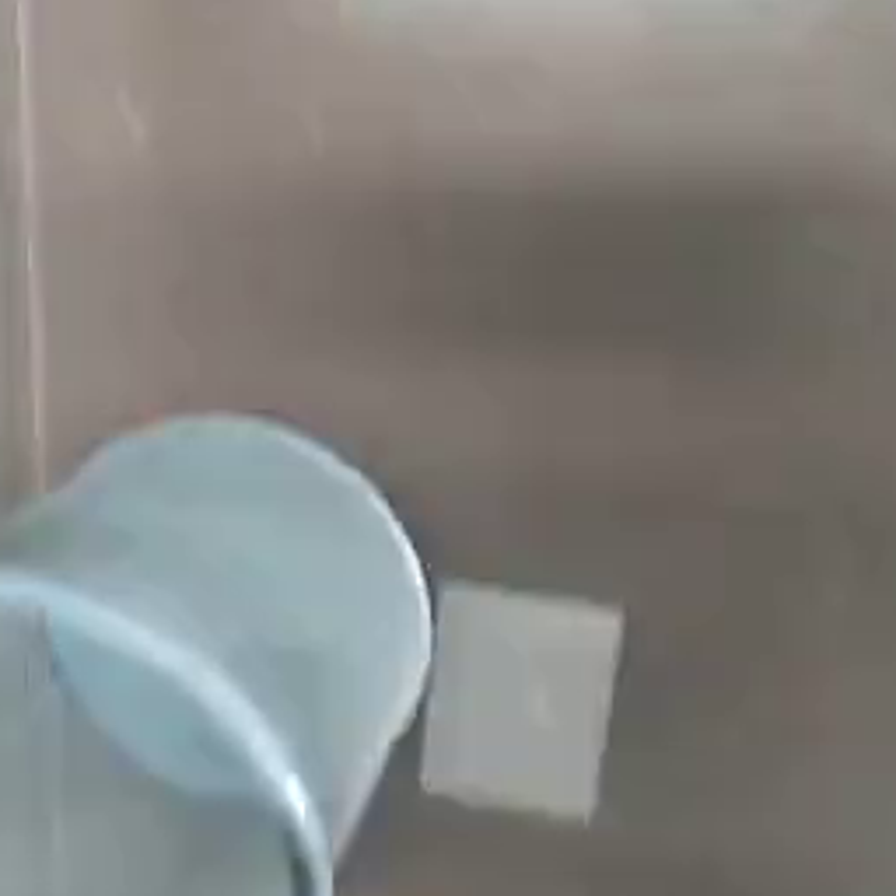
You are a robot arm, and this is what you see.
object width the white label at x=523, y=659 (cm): 3
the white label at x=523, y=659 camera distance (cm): 26
